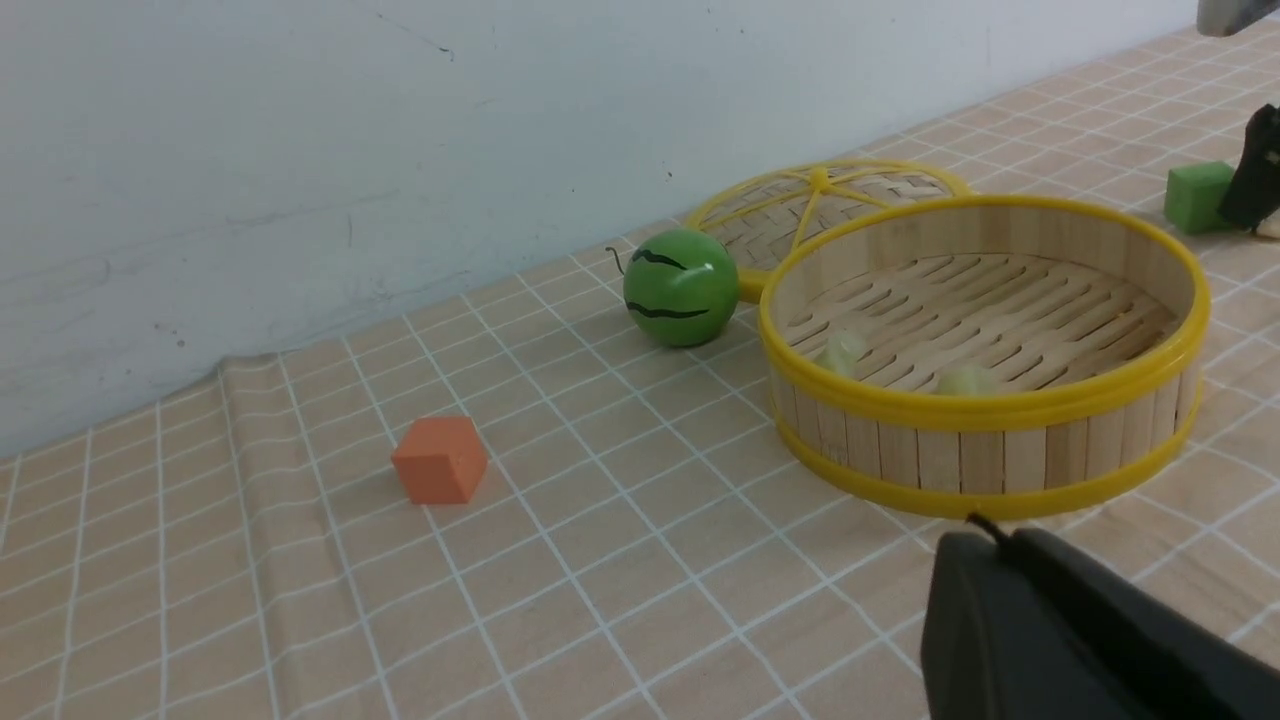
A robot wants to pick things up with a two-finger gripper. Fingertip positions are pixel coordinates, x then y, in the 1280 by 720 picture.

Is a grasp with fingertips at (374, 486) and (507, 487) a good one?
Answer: Yes

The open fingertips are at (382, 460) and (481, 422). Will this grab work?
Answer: No

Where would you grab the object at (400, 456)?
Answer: [[394, 496], [497, 453]]

